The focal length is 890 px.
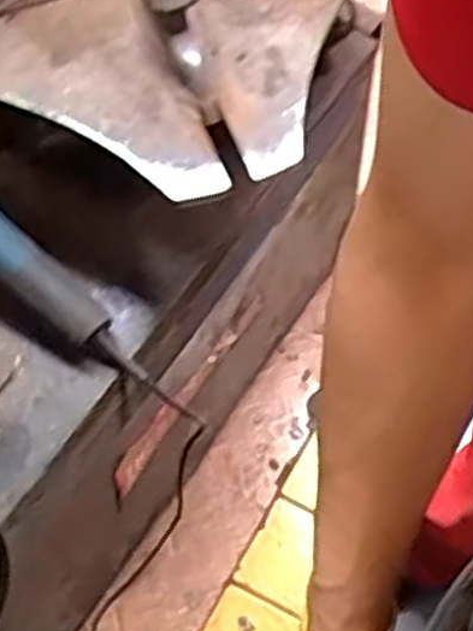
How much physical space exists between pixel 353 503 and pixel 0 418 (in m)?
0.581

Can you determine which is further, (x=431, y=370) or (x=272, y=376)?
(x=272, y=376)

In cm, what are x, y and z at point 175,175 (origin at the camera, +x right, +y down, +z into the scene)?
(-5.6, -13.2, 87.1)

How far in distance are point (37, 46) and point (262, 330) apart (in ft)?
1.898

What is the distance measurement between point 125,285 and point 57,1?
1.003 feet

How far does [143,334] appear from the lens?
3.306ft

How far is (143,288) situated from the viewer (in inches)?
41.01

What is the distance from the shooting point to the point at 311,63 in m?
0.937

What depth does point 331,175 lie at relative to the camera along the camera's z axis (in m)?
1.291

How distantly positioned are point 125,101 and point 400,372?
56.0 centimetres

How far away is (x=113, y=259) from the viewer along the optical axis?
41.23 inches

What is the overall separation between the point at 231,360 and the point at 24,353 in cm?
41.3

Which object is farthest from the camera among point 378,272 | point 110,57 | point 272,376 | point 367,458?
point 272,376

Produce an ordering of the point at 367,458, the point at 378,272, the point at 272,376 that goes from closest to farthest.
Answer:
the point at 378,272 < the point at 367,458 < the point at 272,376

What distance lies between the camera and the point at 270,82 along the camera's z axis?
0.922 meters

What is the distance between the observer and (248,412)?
1.506m

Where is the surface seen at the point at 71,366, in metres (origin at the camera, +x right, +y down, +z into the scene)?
(-0.175, 0.057, 0.983)

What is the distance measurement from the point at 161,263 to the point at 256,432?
527mm

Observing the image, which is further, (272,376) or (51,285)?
(272,376)

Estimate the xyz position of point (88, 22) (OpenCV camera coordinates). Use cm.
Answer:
(-15.1, -30.3, 96.9)

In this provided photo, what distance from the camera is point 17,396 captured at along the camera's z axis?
97.4 centimetres

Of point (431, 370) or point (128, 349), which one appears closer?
point (431, 370)

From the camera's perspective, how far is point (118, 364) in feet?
3.242
